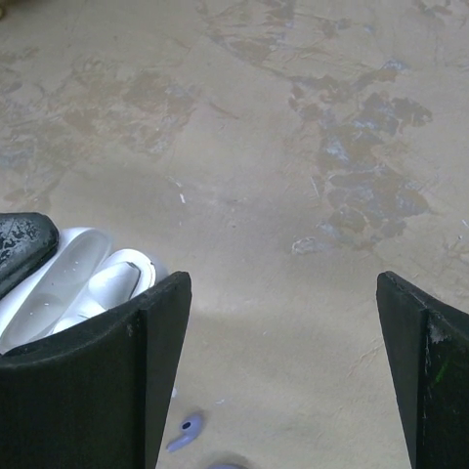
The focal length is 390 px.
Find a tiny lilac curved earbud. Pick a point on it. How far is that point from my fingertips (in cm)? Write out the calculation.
Where the fingertips would meet: at (283, 280), depth ≈ 15.0 cm
Tiny lilac curved earbud: at (191, 427), depth ≈ 27.2 cm
Ahead = object depth - fingertip depth = 27.2 - 15.0 = 12.2 cm
Right of the fingertips ≈ -6.6 cm
Down from the fingertips ≈ 11.8 cm
Total distance = √(ahead² + right² + down²) = √(12.2² + (-6.6)² + 11.8²) = 18.2 cm
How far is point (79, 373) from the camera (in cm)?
7.1
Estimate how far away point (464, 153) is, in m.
0.322
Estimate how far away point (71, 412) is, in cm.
6.8
